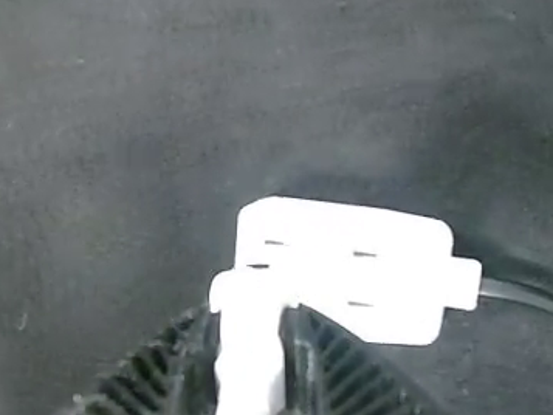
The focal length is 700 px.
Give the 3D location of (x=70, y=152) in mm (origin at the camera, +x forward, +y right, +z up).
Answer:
(197, -57, 15)

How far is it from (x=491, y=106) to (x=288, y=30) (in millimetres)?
52

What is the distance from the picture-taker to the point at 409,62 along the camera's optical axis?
16.6 cm

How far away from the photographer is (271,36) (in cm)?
17.5

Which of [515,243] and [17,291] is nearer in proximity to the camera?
[515,243]

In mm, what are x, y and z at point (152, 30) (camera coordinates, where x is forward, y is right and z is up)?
(185, -32, 46)

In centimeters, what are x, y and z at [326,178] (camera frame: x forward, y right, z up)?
(17.6, 1.2, 0.7)

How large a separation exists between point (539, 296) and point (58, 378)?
13.8cm

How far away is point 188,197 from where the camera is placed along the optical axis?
188 mm

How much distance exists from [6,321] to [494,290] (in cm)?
14.1

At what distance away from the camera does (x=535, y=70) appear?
15.7 cm

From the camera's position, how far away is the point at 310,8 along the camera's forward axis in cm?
17.1

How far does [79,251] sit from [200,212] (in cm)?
3.9

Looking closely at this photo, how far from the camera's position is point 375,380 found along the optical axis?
0.107 meters

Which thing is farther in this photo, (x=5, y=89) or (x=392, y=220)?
(x=5, y=89)

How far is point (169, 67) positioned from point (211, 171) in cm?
2.9

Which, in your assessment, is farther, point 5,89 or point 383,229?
point 5,89

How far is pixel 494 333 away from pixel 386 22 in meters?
0.079

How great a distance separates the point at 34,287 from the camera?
0.679 ft

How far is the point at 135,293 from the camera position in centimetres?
19.7

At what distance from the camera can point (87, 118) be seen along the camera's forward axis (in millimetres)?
194
